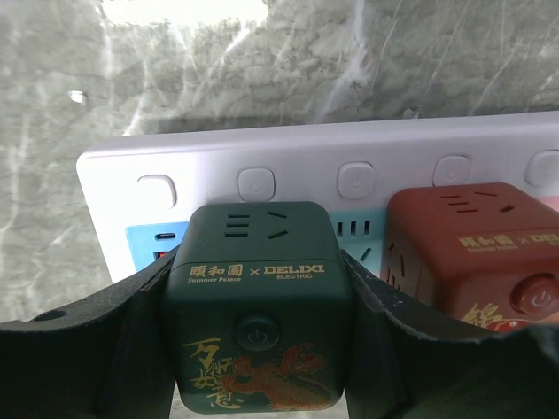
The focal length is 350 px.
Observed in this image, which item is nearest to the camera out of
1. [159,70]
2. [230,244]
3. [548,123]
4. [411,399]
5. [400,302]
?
[411,399]

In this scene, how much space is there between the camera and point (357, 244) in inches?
6.31

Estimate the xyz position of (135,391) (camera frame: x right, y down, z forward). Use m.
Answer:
(-0.034, 0.043, 0.080)

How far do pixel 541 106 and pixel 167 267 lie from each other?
0.641ft

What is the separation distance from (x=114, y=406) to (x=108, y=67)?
16.2cm

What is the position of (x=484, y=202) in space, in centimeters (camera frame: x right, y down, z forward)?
(8.1, -0.3, 13.7)

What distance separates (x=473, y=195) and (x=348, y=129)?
58 mm

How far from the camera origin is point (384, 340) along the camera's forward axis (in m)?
0.066

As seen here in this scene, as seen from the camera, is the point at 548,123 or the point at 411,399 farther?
the point at 548,123

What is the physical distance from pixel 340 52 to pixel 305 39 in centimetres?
1.8

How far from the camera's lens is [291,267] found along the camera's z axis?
0.106 m

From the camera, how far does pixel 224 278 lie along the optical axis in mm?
101

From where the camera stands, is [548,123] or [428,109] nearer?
[548,123]

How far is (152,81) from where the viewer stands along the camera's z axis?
0.178 metres

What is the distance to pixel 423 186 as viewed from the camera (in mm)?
151

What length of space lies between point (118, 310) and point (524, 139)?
0.542 ft

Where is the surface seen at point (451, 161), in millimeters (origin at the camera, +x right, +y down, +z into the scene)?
(73, -20, 148)

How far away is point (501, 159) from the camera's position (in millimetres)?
149

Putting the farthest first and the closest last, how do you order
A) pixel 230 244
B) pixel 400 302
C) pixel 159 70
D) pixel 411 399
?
pixel 159 70 → pixel 230 244 → pixel 400 302 → pixel 411 399

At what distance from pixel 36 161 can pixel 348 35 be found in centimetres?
18.9

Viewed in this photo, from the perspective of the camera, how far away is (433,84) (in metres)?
0.173

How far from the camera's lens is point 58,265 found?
241mm

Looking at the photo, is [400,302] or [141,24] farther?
[141,24]
